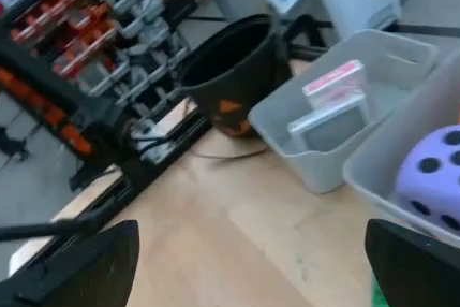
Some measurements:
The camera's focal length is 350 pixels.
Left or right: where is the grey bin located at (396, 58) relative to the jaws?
right
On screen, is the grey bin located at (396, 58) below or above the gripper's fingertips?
Above.
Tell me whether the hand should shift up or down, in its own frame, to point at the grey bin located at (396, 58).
Up.
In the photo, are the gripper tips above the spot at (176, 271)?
Yes.
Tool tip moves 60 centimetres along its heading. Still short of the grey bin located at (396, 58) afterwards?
No.
